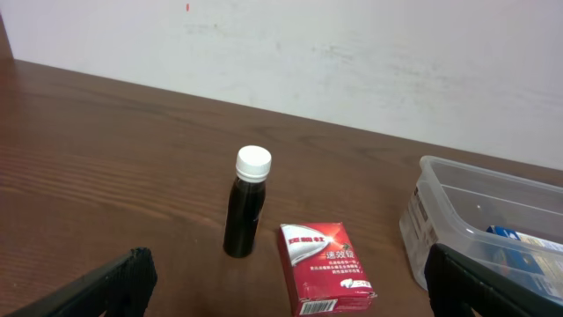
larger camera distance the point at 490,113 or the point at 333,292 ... The point at 490,113.
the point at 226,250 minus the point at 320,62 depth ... -0.25 metres.
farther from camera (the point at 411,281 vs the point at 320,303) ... The point at 411,281.
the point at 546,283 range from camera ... 0.24 metres.
